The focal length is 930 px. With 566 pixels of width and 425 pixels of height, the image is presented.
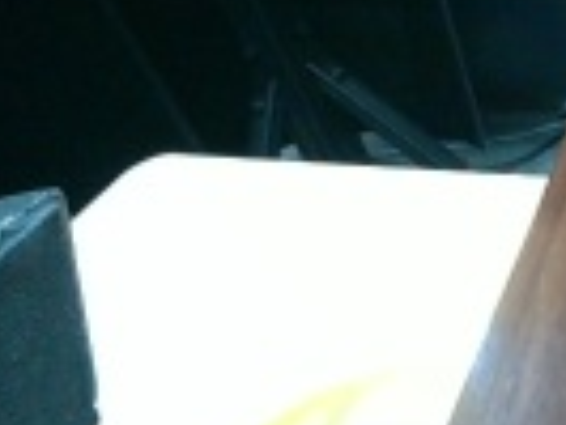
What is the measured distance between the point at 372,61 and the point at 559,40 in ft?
0.98

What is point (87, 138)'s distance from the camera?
4.373ft

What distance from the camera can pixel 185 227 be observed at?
491 millimetres

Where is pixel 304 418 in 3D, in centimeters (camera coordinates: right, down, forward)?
(0.5, 4.0, 18.1)

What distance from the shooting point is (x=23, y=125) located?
127.9cm

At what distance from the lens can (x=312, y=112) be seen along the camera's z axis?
4.778 feet

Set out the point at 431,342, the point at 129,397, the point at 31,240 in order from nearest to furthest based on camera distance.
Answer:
the point at 31,240
the point at 431,342
the point at 129,397

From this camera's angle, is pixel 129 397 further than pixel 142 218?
No

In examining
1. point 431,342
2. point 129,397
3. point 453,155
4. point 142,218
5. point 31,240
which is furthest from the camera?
point 453,155

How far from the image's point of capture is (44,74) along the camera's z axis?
4.217 feet

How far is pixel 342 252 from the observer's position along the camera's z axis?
409 millimetres

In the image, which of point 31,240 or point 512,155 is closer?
point 31,240

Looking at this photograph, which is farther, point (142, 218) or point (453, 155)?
point (453, 155)

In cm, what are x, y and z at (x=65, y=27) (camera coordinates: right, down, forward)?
(-27.1, -24.0, 129.2)

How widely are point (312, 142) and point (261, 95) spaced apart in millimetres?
105

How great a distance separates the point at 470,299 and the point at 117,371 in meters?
0.16

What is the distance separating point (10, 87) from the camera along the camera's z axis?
1.26 metres

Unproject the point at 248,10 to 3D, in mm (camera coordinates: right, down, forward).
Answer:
(-42, -292, 1387)

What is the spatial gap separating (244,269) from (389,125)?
1.04 meters

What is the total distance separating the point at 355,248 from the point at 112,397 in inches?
4.58

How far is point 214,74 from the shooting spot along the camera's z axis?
1.43m

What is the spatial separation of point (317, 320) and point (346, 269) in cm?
3.2

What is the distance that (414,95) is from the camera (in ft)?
4.74
